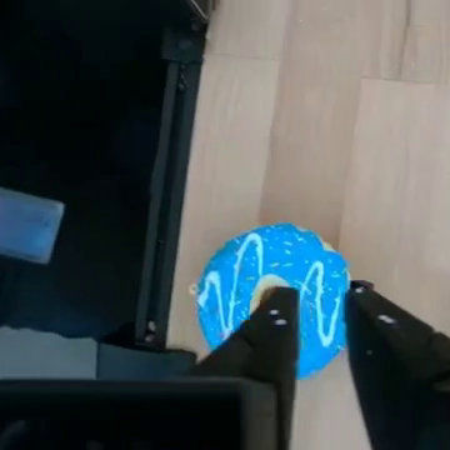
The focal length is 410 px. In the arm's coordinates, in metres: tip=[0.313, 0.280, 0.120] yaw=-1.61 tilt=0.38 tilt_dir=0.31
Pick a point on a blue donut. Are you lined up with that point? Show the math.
Blue donut: at (278, 255)
Spot straight below the gripper: (329, 264)
Gap right in the picture ≈ -0.025 m
Gap up in the picture ≈ 0.004 m
Picture right, in the arm's axes = (cos(yaw), sin(yaw)) = (cos(-1.61), sin(-1.61)) = (-0.039, -0.999)
Picture up, in the arm's axes = (-sin(yaw), cos(yaw)) = (0.999, -0.039)
Move = gap right × picture right + gap up × picture up = -0.025 × (-0.039, -0.999) + 0.004 × (0.999, -0.039) = (0.005, 0.025) m
New position = tip + move = (0.313, 0.280) + (0.005, 0.025) = (0.318, 0.305) m
Distance to move = √(0.005² + 0.025²) = 0.025 m
Lined up (within 0.02 m)? 0.025 ≥ 0.02, so no
